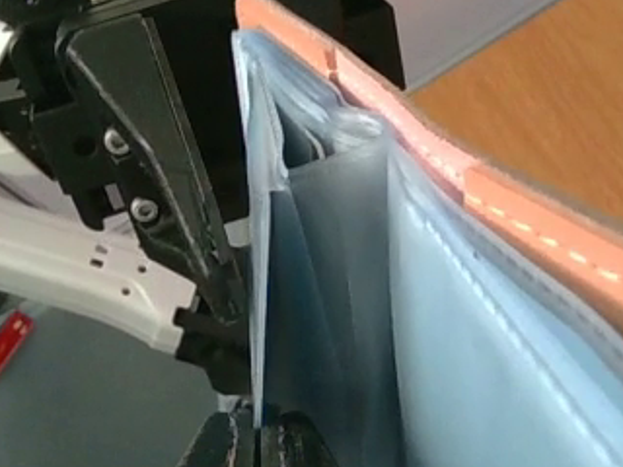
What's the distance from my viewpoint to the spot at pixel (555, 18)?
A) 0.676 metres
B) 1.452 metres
A)
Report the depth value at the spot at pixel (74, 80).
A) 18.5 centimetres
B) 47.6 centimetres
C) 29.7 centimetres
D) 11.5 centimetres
A)
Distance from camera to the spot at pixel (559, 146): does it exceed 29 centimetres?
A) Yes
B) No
A)
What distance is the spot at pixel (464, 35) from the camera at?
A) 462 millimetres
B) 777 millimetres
B)
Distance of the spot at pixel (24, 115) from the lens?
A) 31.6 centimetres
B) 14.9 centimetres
A)
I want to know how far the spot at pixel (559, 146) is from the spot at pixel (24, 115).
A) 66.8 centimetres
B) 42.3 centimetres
B)
